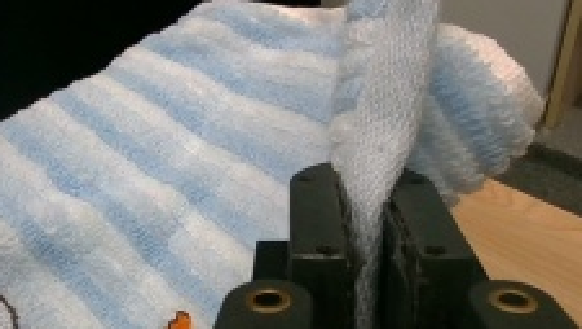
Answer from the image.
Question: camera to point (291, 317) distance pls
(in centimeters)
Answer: 6.7

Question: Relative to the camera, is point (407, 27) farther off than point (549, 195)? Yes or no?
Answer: no

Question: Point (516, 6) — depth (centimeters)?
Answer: 127.4

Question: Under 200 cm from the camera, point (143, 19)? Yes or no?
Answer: yes

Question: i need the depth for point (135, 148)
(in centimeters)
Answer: 16.0

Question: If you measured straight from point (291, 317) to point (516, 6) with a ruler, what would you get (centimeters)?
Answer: 136.7

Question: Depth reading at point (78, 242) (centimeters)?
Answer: 14.0

